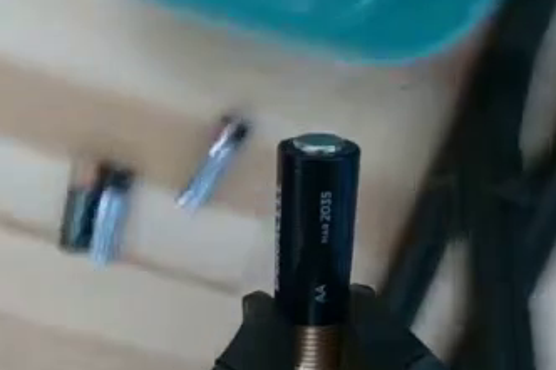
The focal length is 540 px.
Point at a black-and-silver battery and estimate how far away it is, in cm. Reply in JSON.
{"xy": [319, 156], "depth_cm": 8.8}
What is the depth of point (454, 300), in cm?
29.0
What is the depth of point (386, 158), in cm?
27.7
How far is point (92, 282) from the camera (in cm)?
28.4
